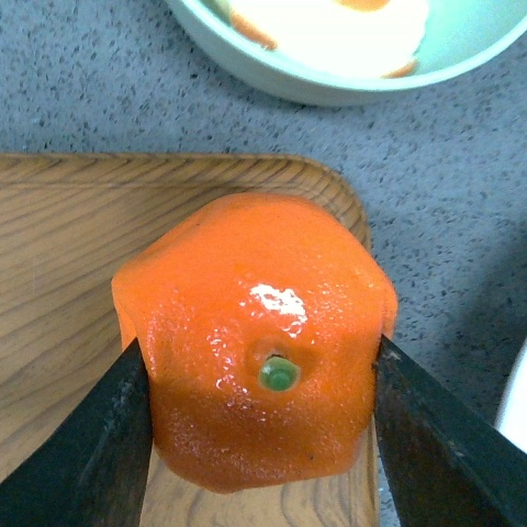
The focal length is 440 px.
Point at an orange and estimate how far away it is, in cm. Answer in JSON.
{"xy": [257, 307], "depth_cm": 8.4}
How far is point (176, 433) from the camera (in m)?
0.087
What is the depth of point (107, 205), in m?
0.153
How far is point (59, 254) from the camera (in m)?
0.150
